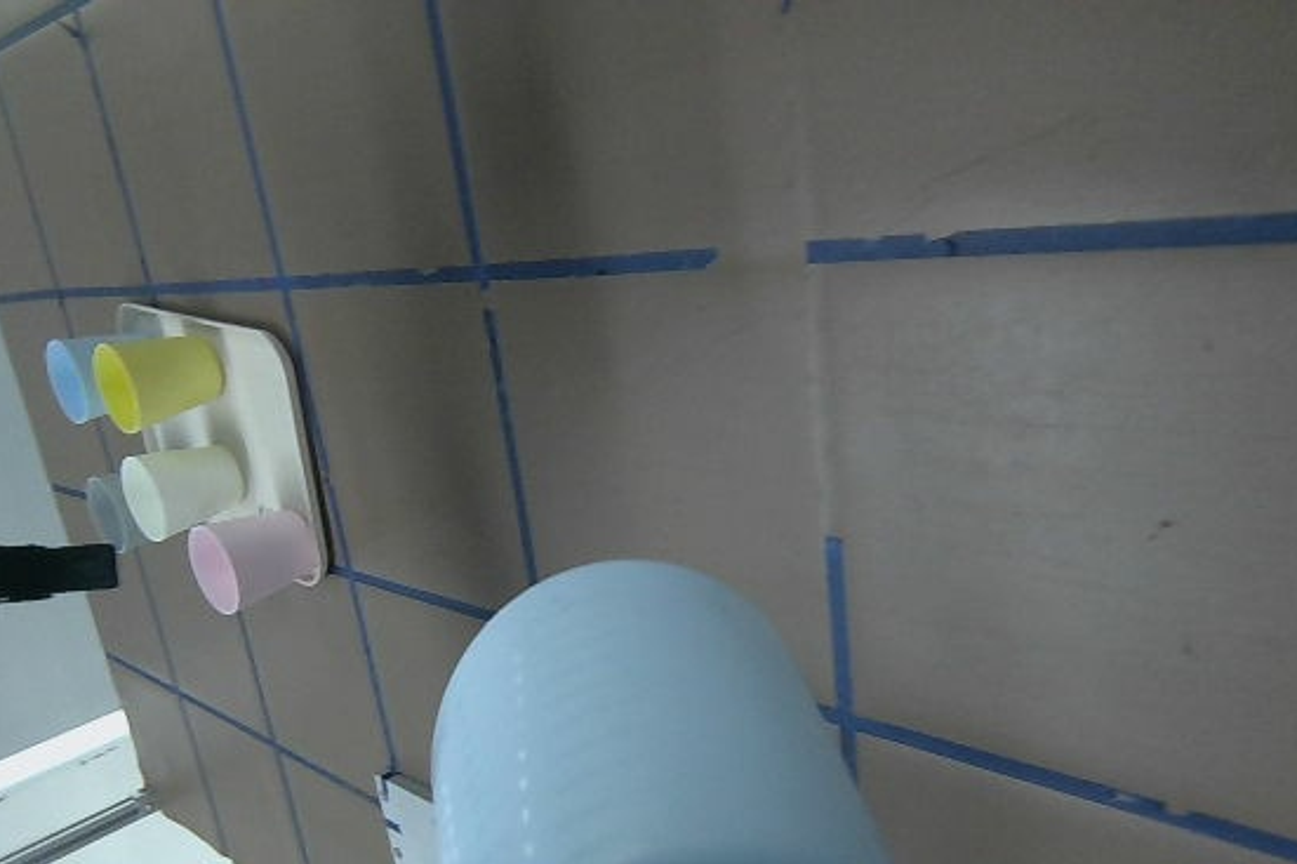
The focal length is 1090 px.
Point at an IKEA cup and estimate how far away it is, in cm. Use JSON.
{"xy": [177, 488], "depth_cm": 95.8}
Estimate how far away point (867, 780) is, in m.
0.576
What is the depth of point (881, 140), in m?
0.452
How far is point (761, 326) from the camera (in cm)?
52.7
